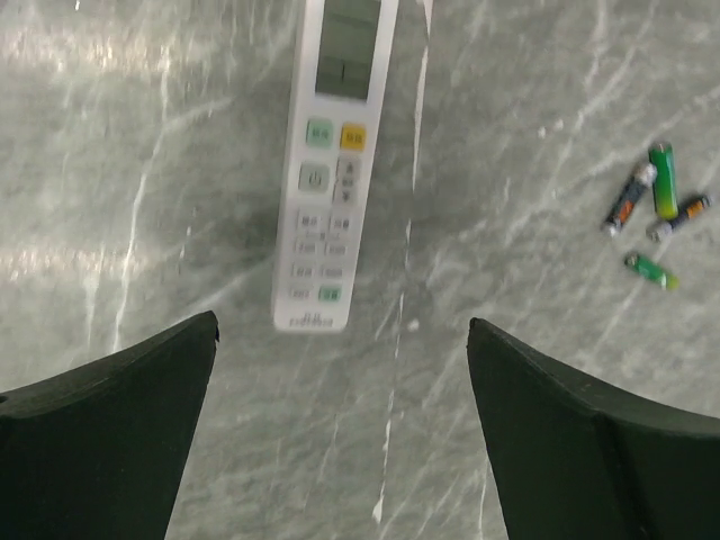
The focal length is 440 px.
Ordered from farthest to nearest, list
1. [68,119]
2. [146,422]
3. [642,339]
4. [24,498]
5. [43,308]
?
[642,339], [43,308], [68,119], [146,422], [24,498]

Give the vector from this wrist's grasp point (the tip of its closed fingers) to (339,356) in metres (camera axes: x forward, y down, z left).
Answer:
(0.091, 0.028, 0.005)

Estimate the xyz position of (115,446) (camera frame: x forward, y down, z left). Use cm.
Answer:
(8.6, 3.4, 4.8)

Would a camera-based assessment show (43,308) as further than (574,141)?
No

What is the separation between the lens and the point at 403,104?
0.657ft

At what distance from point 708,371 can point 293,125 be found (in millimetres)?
369

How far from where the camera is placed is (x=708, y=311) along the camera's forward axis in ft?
1.03

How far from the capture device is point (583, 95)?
0.734 feet

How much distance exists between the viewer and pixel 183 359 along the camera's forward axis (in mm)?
118

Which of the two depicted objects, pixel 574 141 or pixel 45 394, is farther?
pixel 574 141

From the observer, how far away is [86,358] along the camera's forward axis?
0.20 metres

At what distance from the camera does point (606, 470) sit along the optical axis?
66 mm

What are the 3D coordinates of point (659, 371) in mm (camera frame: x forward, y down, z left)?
(325, 74, -224)

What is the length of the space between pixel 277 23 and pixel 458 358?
7.83 inches

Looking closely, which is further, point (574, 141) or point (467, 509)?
point (467, 509)

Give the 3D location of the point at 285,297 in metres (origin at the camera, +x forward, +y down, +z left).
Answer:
(0.201, 0.011, 0.033)

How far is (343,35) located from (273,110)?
0.04 meters

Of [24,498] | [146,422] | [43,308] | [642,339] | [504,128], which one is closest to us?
[24,498]

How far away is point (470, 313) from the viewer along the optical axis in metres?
0.26

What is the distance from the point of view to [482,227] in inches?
9.28

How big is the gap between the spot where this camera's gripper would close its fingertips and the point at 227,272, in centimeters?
8.1

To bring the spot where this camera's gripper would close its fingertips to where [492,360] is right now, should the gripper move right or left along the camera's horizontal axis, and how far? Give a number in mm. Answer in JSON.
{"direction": "right", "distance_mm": 43}

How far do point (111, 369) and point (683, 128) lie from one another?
0.30m

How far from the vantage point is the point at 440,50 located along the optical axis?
196mm

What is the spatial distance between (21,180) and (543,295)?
266mm

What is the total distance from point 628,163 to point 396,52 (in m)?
0.15

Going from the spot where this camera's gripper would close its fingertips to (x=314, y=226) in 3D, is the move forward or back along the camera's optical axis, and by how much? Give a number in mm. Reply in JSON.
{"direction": "forward", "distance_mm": 44}
